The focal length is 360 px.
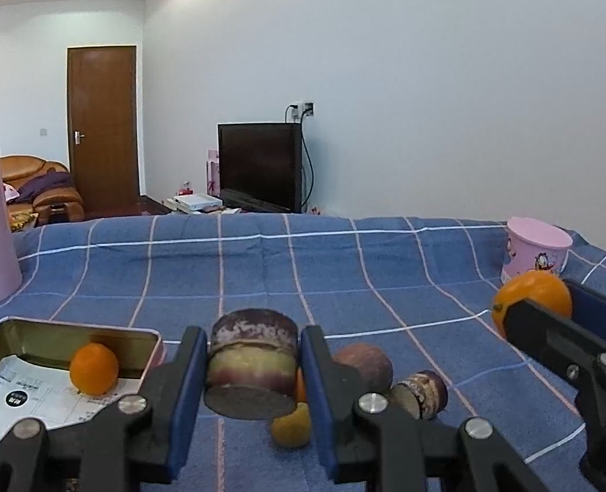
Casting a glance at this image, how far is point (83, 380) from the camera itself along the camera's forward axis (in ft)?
0.65

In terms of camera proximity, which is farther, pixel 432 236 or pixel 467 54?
pixel 467 54

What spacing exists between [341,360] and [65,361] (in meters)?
0.21

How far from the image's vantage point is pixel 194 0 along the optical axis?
7.953ft

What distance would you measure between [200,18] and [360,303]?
2.90 metres

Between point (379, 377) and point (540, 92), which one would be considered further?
point (540, 92)

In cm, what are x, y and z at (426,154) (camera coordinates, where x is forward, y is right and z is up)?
(127.7, 47.9, 34.3)

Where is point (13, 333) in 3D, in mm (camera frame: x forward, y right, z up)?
(215, -233, -74)

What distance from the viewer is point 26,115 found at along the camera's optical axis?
288.7cm

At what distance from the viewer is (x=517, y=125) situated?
3.181 ft

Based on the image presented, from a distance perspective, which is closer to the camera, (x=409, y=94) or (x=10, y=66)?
(x=409, y=94)

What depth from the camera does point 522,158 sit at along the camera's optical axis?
982mm

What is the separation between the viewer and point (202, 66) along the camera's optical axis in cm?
248.0

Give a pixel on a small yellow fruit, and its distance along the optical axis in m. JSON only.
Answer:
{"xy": [291, 425], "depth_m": 0.188}

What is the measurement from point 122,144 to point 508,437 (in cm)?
451.3

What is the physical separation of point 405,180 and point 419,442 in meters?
1.41

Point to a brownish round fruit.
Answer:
[366, 361]

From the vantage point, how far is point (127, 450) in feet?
0.19

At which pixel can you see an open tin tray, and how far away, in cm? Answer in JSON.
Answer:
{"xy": [76, 329], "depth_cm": 22.1}

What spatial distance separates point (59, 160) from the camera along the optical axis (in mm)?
3300
